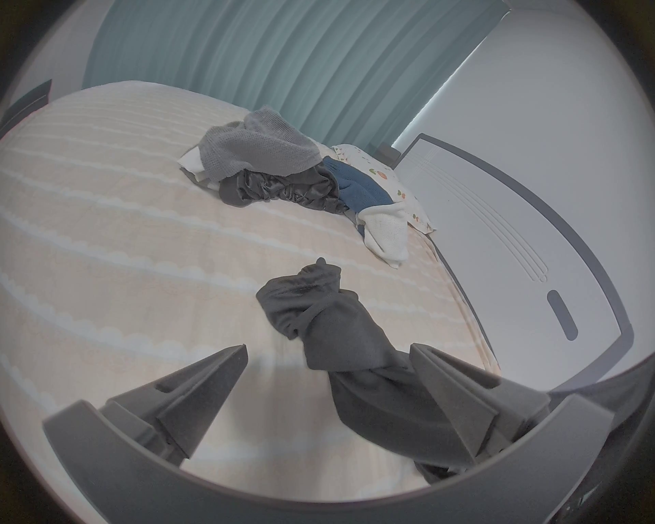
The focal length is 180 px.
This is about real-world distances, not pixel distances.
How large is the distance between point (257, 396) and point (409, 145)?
145.8 cm

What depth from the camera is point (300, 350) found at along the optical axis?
167mm

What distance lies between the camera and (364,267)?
32.9 cm

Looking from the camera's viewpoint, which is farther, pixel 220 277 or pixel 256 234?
pixel 256 234

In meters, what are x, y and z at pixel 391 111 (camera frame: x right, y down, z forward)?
(0.523, -1.223, 1.118)

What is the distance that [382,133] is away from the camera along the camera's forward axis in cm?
127.1

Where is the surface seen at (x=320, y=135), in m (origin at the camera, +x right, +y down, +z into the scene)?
(-0.056, -1.014, 1.234)

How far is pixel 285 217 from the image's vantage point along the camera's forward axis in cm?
29.9

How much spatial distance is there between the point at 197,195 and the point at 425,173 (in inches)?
41.20

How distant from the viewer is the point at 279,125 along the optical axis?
0.26 meters

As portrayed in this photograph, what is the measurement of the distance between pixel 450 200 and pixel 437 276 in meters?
0.39

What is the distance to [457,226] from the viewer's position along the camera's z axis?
618 mm

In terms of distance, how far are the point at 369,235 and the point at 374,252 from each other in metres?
0.04

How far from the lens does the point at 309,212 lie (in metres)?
0.35

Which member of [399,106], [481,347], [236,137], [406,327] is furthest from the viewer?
[399,106]

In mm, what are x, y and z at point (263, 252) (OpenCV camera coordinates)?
(-83, -12, 223)

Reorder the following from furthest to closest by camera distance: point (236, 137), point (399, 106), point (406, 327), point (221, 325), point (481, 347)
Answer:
point (399, 106), point (481, 347), point (406, 327), point (236, 137), point (221, 325)

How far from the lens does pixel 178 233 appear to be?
0.551 ft

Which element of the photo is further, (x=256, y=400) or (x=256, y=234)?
(x=256, y=234)

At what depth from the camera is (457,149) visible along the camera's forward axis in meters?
0.68

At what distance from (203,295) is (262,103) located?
1.52 m

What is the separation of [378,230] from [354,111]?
1.35 metres

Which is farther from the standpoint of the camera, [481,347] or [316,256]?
[481,347]
